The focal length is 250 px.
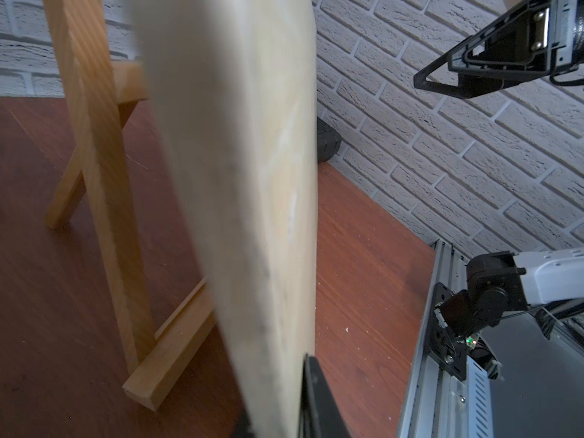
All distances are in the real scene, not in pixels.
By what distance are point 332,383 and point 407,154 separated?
0.579m

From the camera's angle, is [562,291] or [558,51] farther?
[562,291]

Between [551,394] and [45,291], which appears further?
[551,394]

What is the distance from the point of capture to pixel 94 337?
22.6cm

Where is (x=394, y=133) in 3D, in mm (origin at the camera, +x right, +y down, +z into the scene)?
(277, -215, 677)

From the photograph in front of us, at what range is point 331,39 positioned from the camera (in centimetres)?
70.2

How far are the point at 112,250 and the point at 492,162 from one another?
2.405 ft

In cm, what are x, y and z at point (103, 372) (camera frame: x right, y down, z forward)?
(-16.6, 12.7, 21.2)

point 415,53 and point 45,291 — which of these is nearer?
point 45,291

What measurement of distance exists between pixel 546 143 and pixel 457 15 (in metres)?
0.319

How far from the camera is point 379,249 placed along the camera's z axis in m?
0.529

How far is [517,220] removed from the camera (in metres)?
0.583

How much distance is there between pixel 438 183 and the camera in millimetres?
650

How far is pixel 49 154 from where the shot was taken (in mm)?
345

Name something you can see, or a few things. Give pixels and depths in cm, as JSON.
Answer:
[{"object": "small wooden easel", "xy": [97, 151], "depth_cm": 13.4}]

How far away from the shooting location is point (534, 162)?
54.0cm

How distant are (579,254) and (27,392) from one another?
2.032 ft

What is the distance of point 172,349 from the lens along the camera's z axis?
20.7 cm
